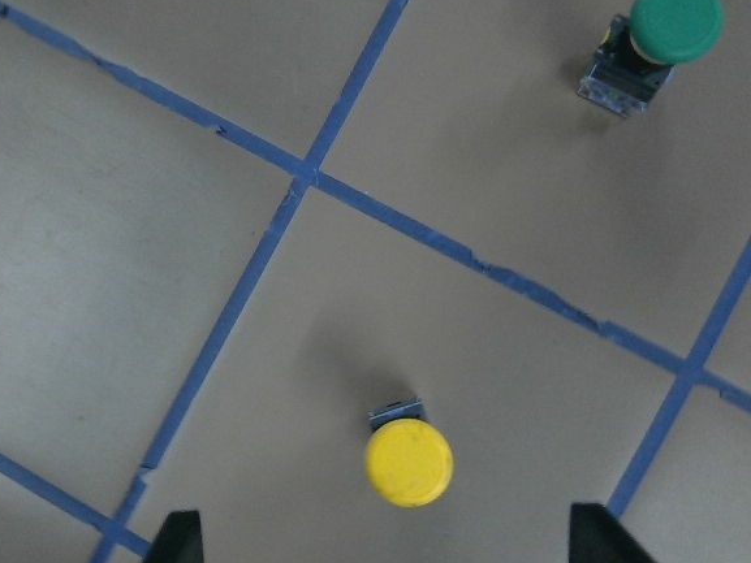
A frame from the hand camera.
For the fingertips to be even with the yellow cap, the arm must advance 10.4 cm.
